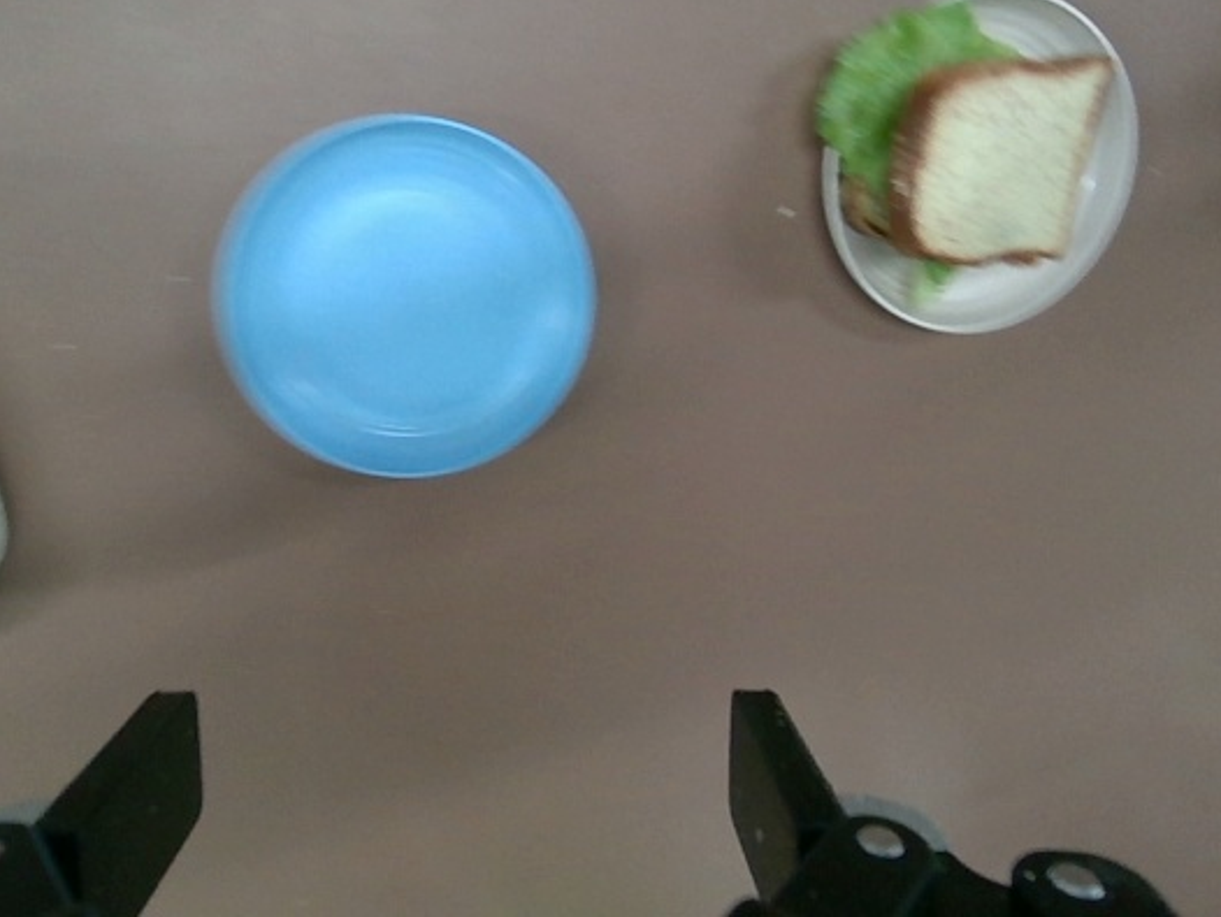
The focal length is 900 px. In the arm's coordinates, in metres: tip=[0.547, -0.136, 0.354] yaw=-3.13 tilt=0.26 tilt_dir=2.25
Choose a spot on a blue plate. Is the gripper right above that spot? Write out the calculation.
Blue plate: at (407, 279)
Going straight down, the gripper lands at: (401, 301)
Gap right in the image: about 0.004 m
Gap up in the image: about 0.012 m
Image right, in the arm's axes = (cos(yaw), sin(yaw)) = (cos(-3.13), sin(-3.13)) = (-1.000, -0.012)
Image up, in the arm's axes = (-sin(yaw), cos(yaw)) = (0.012, -1.000)
Move = gap right * image right + gap up * image up = 0.004 * (-1.000, -0.012) + 0.012 * (0.012, -1.000) = (-0.004, -0.012) m
Goal = tip + move = (0.547, -0.136) + (-0.004, -0.012) = (0.543, -0.148) m
Length of the move = sqrt((-0.004)^2 + (-0.012)^2) = 0.013 m
Lined up (within 0.02 m)? 0.013 < 0.02, so yes
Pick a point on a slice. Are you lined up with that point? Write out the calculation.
Slice: at (994, 138)
Going straight down, the gripper lands at: (401, 301)
Gap right in the image: about 0.317 m
Gap up in the image: about 0.083 m
Image right, in the arm's axes = (cos(yaw), sin(yaw)) = (cos(-3.13), sin(-3.13)) = (-1.000, -0.012)
Image up, in the arm's axes = (-sin(yaw), cos(yaw)) = (0.012, -1.000)
Move = gap right * image right + gap up * image up = 0.317 * (-1.000, -0.012) + 0.083 * (0.012, -1.000) = (-0.316, -0.087) m
Goal = tip + move = (0.547, -0.136) + (-0.316, -0.087) = (0.231, -0.223) m
Length of the move = sqrt((-0.316)^2 + (-0.087)^2) = 0.328 m
Lined up (within 0.02 m)? 0.328 >= 0.02, so no
